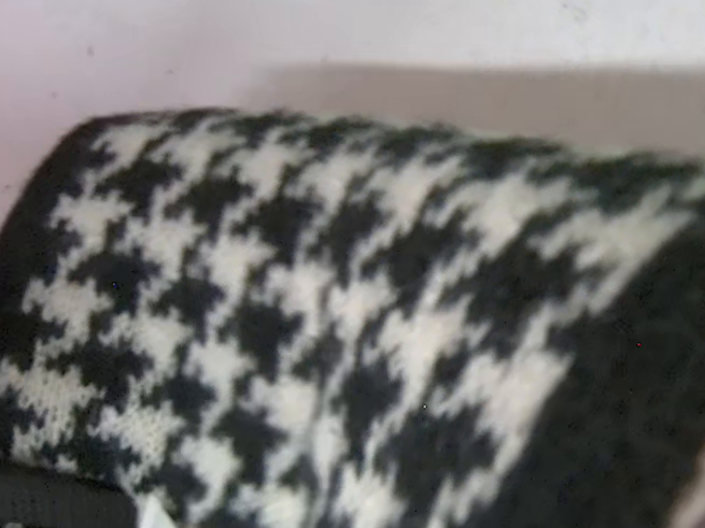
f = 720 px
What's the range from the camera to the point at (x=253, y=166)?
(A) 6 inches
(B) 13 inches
A
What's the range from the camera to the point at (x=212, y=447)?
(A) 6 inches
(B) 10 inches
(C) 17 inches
A
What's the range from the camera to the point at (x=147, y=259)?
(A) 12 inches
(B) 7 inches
B
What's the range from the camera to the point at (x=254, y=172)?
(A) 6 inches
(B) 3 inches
A
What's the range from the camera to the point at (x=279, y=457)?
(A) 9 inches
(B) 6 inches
B
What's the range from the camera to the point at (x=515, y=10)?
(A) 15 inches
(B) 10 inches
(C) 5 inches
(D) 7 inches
D
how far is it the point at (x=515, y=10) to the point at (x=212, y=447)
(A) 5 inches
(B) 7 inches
A
